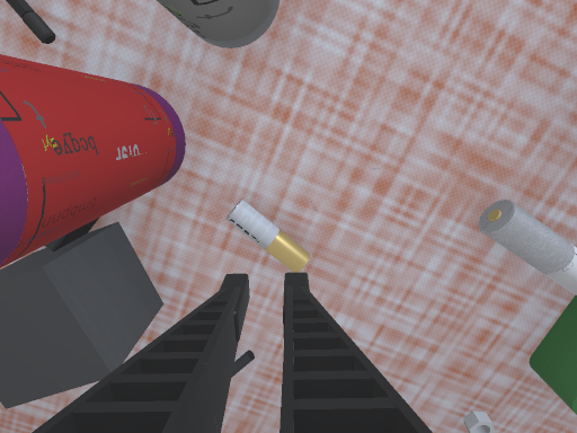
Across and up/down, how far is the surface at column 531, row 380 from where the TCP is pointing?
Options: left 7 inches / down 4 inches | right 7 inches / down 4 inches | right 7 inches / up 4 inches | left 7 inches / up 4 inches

right 7 inches / down 4 inches

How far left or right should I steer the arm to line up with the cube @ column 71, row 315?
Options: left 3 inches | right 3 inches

left 3 inches

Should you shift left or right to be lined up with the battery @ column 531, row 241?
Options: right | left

right

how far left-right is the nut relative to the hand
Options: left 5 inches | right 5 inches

right 5 inches

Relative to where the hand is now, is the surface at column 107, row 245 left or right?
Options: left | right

left

